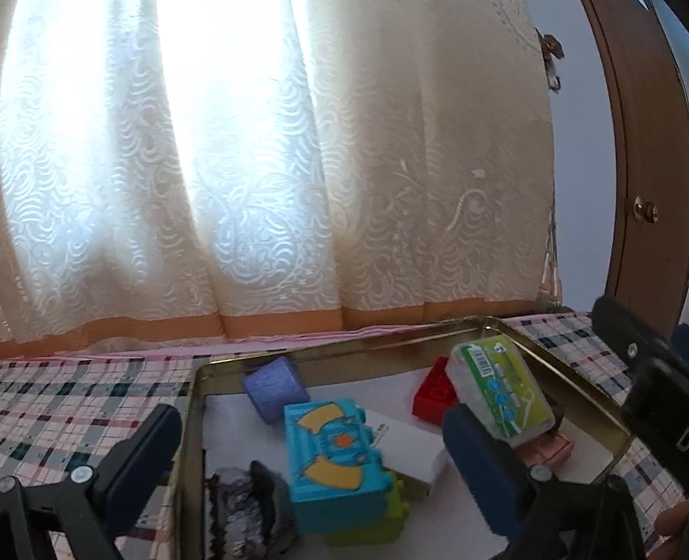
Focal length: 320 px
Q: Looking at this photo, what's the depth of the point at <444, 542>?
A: 4.8 inches
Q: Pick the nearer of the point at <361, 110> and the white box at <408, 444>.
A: the white box at <408, 444>
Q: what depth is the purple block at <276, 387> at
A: 8.1 inches
